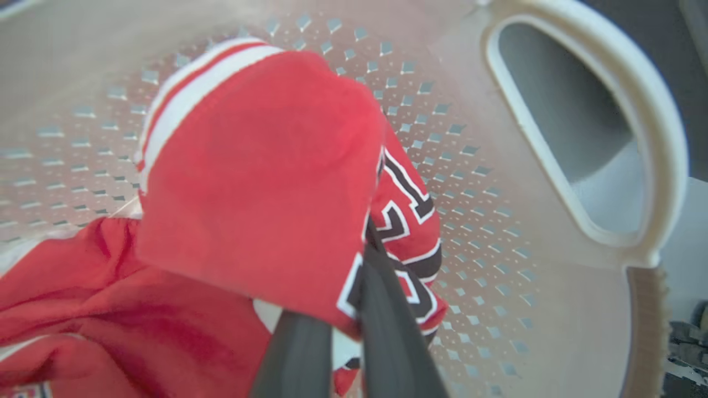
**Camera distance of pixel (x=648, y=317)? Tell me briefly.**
That's 3.7 inches.

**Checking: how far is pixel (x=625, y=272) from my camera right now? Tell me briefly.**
Roughly 3.9 inches.

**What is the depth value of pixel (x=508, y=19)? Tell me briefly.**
About 3.3 inches.

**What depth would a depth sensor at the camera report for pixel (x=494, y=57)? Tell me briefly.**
About 3.8 inches from the camera.

